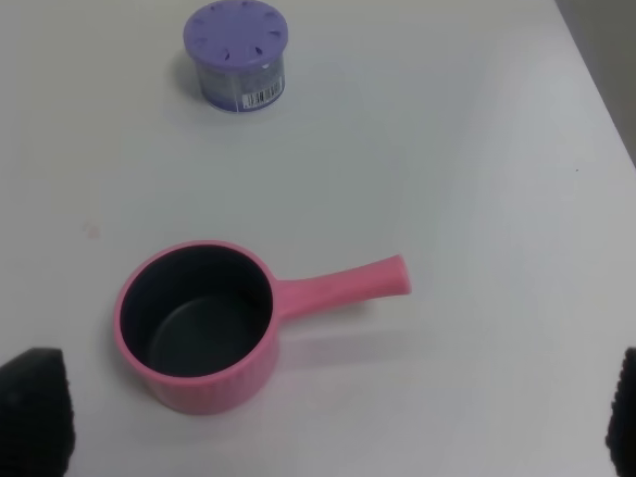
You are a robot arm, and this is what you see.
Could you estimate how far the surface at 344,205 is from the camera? 45.2 cm
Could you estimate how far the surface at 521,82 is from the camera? 52.3 cm
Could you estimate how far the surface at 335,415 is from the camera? 36.1 cm
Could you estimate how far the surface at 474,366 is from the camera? 37.6 cm
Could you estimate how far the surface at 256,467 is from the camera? 34.6 cm
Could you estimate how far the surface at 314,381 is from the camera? 37.3 cm
